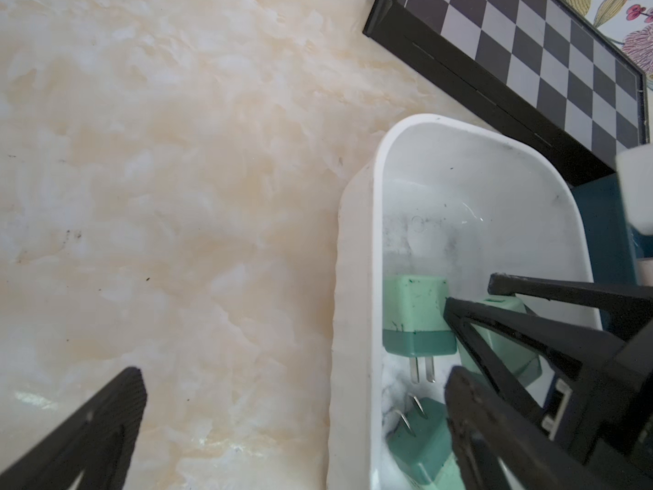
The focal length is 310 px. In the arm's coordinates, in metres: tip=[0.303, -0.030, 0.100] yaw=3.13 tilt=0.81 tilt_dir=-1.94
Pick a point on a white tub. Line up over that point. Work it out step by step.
White tub: pixel (458, 207)
Going straight down, the gripper lands at: (243, 348)
Gap right in the image ≈ 0.165 m
Gap up in the image ≈ 0.092 m
Image right, in the arm's axes = (cos(yaw), sin(yaw)) = (cos(3.13), sin(3.13)) = (-1.000, 0.012)
Image up, in the arm's axes = (-sin(yaw), cos(yaw)) = (-0.012, -1.000)
Move = gap right · image right + gap up · image up = 0.165 · (-1.000, 0.012) + 0.092 · (-0.012, -1.000) = (-0.166, -0.090) m
Goal = tip + move = (0.303, -0.030) + (-0.166, -0.090) = (0.137, -0.120) m
Distance to move = √((-0.166)² + (-0.090)²) = 0.189 m
Lined up to begin with (within 0.02 m)? 0.189 ≥ 0.02, so no
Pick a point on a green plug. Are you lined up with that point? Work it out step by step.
Green plug: pixel (418, 335)
Going straight down, the gripper lands at: (243, 348)
Gap right in the image ≈ 0.087 m
Gap up in the image ≈ 0.007 m
Image right, in the arm's axes = (cos(yaw), sin(yaw)) = (cos(3.13), sin(3.13)) = (-1.000, 0.012)
Image up, in the arm's axes = (-sin(yaw), cos(yaw)) = (-0.012, -1.000)
Move = gap right · image right + gap up · image up = 0.087 · (-1.000, 0.012) + 0.007 · (-0.012, -1.000) = (-0.087, -0.006) m
Goal = tip + move = (0.303, -0.030) + (-0.087, -0.006) = (0.216, -0.036) m
Distance to move = √((-0.087)² + (-0.006)²) = 0.087 m
Lined up (within 0.02 m)? 0.087 ≥ 0.02, so no
